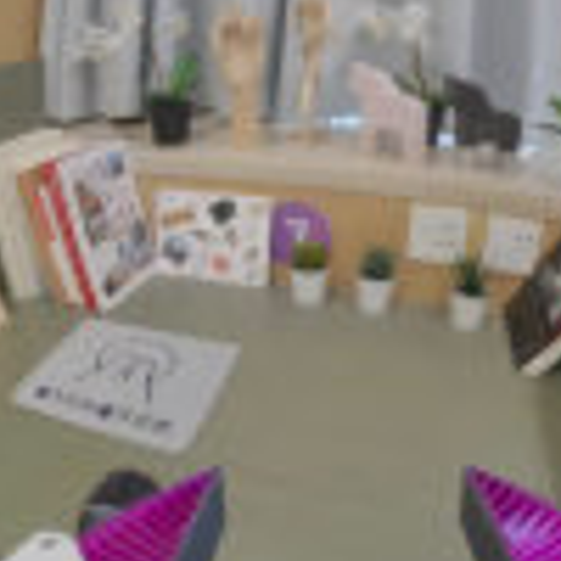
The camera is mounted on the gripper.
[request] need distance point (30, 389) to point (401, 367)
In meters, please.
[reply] 0.49 meters
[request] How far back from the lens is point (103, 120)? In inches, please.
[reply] 46 inches
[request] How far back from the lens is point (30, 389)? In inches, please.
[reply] 22 inches
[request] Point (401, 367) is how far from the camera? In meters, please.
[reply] 0.62 meters
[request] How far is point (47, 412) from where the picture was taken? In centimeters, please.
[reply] 53 centimeters
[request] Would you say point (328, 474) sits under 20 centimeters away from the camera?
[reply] no
